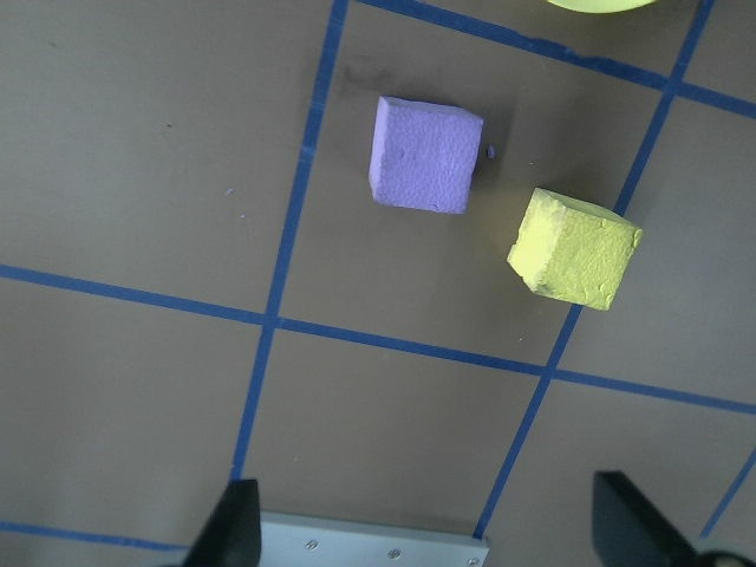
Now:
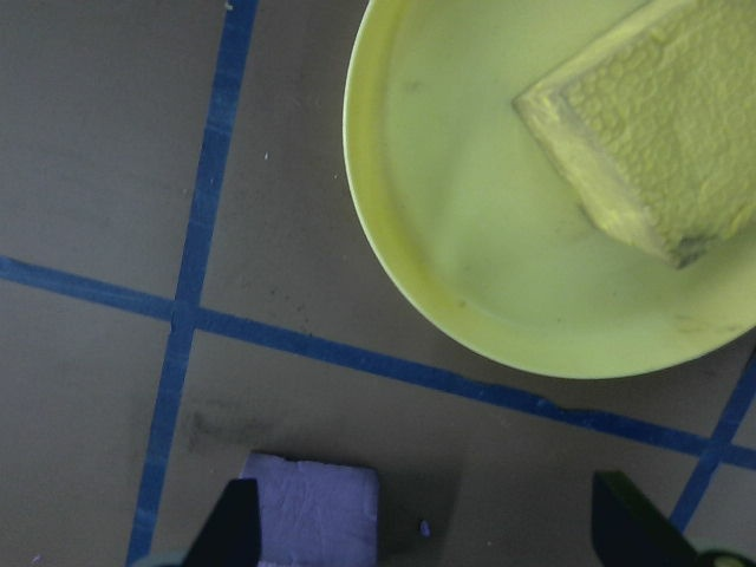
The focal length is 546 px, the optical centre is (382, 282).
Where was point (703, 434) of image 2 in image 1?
[665, 74]
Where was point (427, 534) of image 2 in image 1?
[492, 156]
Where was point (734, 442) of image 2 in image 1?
[684, 79]
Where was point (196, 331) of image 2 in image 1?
[350, 1]
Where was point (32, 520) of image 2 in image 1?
[229, 158]
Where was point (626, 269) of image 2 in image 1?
out of view
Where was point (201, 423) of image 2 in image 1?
[349, 74]
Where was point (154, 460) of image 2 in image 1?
[316, 105]
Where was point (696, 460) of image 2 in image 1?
[660, 94]
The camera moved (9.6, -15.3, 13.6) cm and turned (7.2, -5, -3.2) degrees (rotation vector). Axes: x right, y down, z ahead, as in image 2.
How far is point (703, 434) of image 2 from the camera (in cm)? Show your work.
In image 1: (665, 74)
Lens distortion: small
Without the rotation = (665, 74) rotated by (-7.2, 5, 3.2) degrees = (726, 158)
Parallax in y = 158 - 434 = -276 px
Pixels from centre = 158 - 282 = -124 px
Depth = (focal length * move down - pixels from centre * move ahead) / parallax = (546 * (-15.3) - (-124) * 13.6) / (-276) = (-8353.8 - (-1686.4)) / (-276) = -6667.4 / (-276) = 24.2 cm
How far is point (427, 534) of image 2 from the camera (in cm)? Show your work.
In image 1: (492, 156)
Lens distortion: small
Without the rotation = (492, 156) rotated by (-7.2, 5, 3.2) degrees = (545, 232)
Parallax in y = 232 - 534 = -302 px
Pixels from centre = 232 - 282 = -50 px
Depth = (focal length * move down - pixels from centre * move ahead) / parallax = (546 * (-15.3) - (-50) * 13.6) / (-302) = (-8353.8 - (-680)) / (-302) = -7673.8 / (-302) = 25.4 cm
